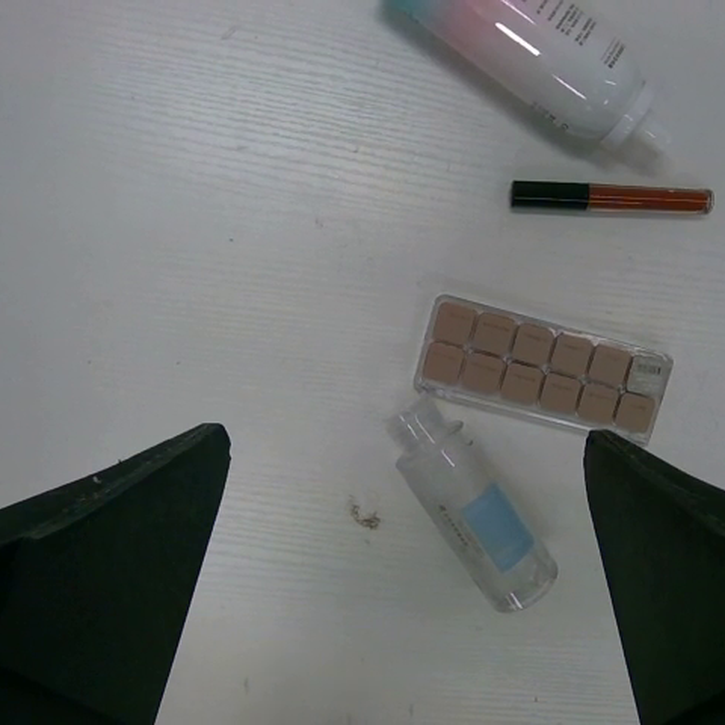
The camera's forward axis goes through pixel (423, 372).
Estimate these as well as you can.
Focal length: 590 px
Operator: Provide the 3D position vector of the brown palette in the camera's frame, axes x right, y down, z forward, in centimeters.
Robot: (3.5, -0.7, 30.0)
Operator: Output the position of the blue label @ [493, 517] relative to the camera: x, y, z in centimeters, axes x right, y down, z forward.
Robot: (3.3, 6.9, 28.2)
